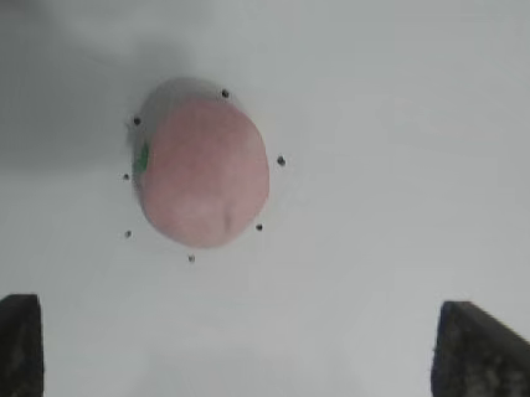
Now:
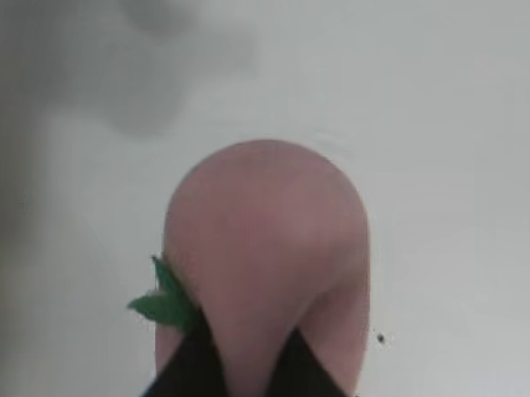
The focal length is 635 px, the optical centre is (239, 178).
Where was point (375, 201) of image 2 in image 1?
[268, 23]
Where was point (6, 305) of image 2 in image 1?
out of view
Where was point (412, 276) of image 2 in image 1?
[313, 100]
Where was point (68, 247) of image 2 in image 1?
out of view
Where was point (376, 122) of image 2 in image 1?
out of view
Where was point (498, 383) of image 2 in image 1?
[410, 205]
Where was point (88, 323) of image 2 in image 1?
out of view
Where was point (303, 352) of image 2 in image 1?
on the gripper
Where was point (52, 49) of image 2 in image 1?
out of view
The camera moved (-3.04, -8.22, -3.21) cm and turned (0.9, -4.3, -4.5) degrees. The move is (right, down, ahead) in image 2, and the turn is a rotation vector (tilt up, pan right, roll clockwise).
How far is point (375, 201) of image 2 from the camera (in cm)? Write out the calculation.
In image 1: (268, 23)
Lens distortion: small
Corrected for the turn = (268, 23) rotated by (-0.9, 4.3, 4.5) degrees = (328, 37)
Shift in y = 37 - 201 = -164 px
Pixels from centre = 37 - 178 = -141 px
Depth = (focal length * move down - pixels from centre * move ahead) / shift = (635 * (-8.22) - (-141) * (-3.21)) / (-164) = (-5219.7 - 452.61) / (-164) = -5672.31 / (-164) = 34.6 cm
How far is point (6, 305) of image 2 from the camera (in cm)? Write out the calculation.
In image 1: out of view, so can't triangulate
Depth ~ 36.8 cm
